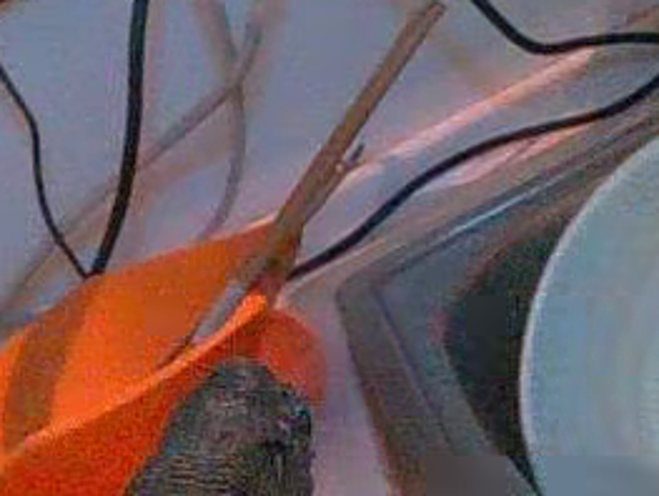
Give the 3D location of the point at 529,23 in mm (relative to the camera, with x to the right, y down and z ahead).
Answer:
(111, -123, 564)

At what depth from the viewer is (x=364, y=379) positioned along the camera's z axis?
41.5 cm

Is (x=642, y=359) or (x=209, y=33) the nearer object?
(x=642, y=359)

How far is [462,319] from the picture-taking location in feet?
1.45

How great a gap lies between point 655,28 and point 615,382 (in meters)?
0.33

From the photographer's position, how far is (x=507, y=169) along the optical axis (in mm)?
560

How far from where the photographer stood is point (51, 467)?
1.093 ft

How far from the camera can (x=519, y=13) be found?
562 millimetres

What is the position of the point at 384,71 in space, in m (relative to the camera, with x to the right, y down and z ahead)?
(0.019, -0.059, 0.347)

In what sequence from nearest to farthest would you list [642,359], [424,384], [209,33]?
[642,359] → [424,384] → [209,33]

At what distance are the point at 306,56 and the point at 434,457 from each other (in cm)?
29.3

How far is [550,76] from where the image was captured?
570 millimetres

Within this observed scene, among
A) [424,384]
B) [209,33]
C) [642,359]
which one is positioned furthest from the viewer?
[209,33]

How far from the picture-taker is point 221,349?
0.35 m

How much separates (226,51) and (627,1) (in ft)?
0.73

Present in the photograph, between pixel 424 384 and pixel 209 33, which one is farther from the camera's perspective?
pixel 209 33

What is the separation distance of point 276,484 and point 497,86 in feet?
1.68

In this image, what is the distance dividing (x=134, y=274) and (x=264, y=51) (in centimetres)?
14.6

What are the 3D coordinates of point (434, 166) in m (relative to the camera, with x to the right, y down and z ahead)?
(0.059, -0.045, 0.578)

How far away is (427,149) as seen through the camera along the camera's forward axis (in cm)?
57.9

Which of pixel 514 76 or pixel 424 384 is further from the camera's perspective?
pixel 514 76

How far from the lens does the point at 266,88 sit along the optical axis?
56.0 centimetres

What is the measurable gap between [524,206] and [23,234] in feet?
0.86
